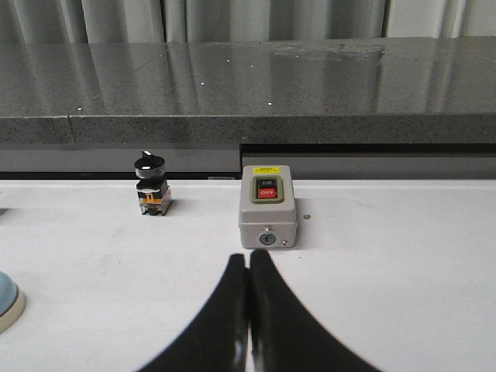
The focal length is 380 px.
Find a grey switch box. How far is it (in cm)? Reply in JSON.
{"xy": [267, 205], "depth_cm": 38.2}
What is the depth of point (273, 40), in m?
1.048
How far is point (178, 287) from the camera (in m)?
0.356
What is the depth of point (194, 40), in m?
1.036
